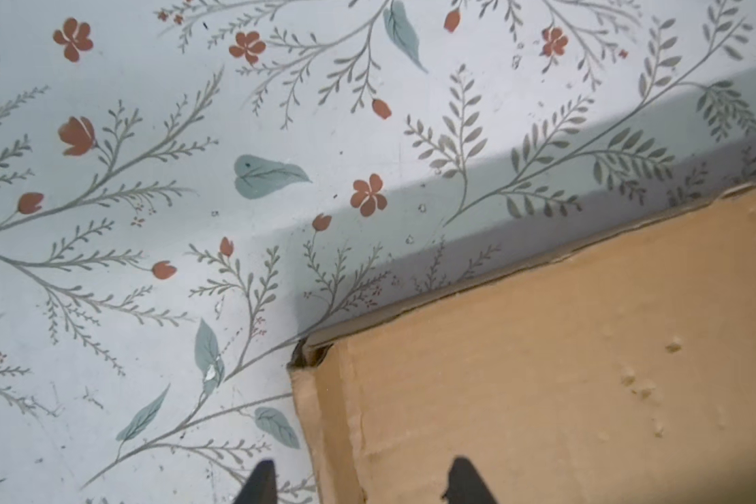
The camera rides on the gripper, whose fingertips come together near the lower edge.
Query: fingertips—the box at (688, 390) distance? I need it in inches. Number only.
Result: 7.2
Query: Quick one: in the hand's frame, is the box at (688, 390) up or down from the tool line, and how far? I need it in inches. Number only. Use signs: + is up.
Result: -2.5
